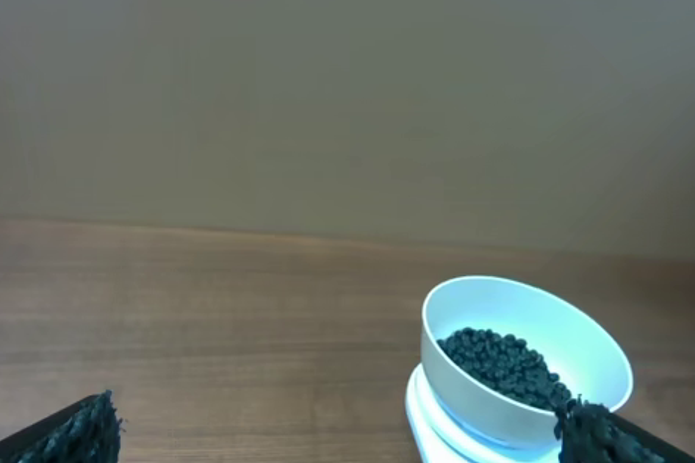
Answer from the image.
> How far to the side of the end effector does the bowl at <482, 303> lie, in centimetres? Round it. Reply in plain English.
The left/right displacement of the bowl at <482, 303> relative to the tool tip is 12 cm to the right.
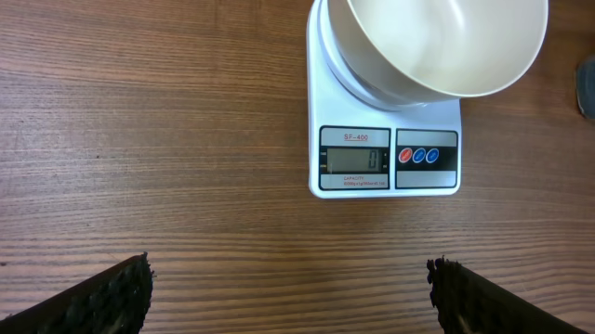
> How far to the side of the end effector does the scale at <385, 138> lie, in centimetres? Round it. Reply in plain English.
The left/right displacement of the scale at <385, 138> relative to the tool tip is 8 cm to the right.
